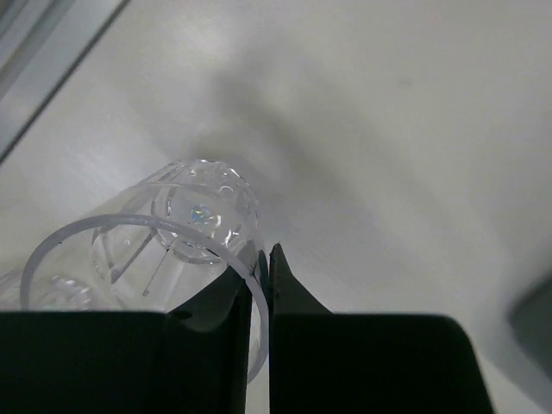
pixel (186, 121) distance from lens (centimetres) = 22.0
pixel (400, 146) camera range (centimetres) = 23.8
farther target (pixel (106, 65), pixel (364, 159)) = pixel (364, 159)
straight-line distance pixel (400, 146) to pixel (60, 78) (centimetres) = 22.6
